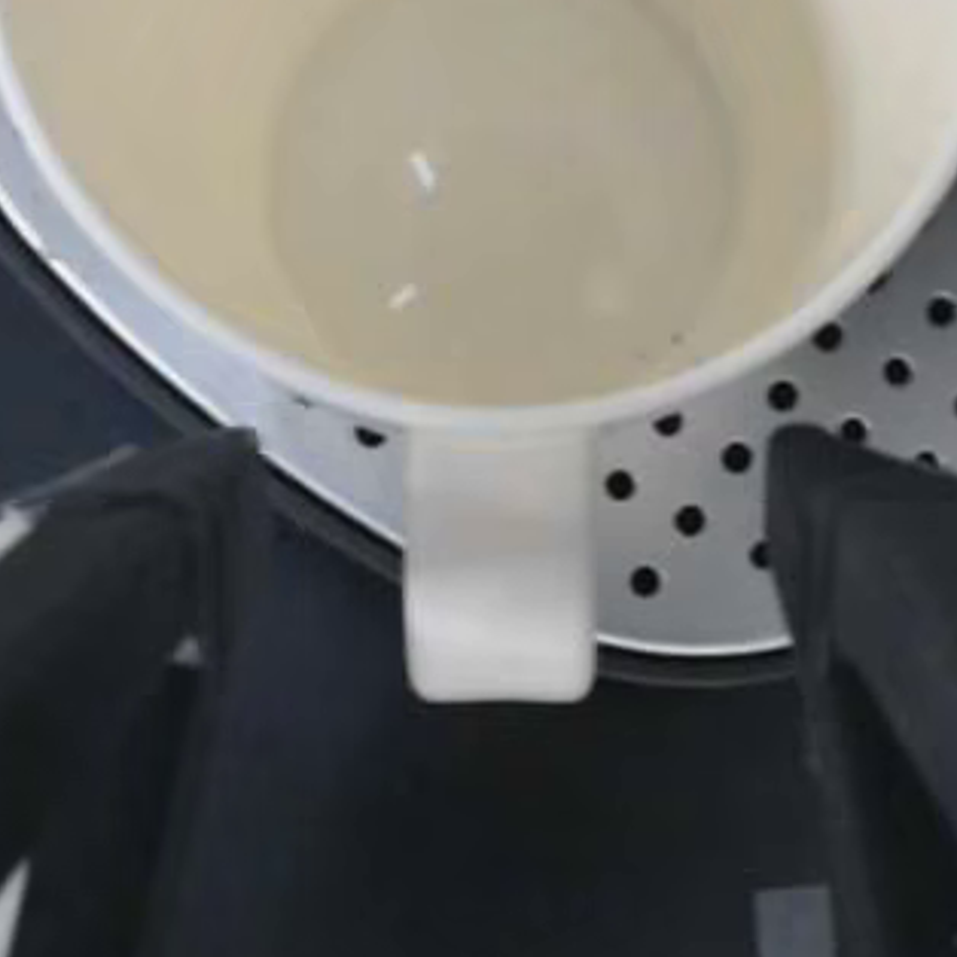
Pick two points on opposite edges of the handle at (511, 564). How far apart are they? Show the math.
Physical size ≈ 1.5 cm
Opposite edges: (403, 566), (592, 563)
Size in the image = √((592 - 403)² + (566 - 563)²) = 189 px
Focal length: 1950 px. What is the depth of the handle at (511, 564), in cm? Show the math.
Depth = focal length × physical size / size in the image = 1950 × 1.5 / 189 = 15.5 cm
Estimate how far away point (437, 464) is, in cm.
14.9
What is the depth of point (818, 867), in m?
0.25
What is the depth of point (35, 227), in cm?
22.9
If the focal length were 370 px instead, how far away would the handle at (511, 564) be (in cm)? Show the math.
Depth = focal length × physical size / size in the image = 370 × 1.5 / 189 = 2.9 cm
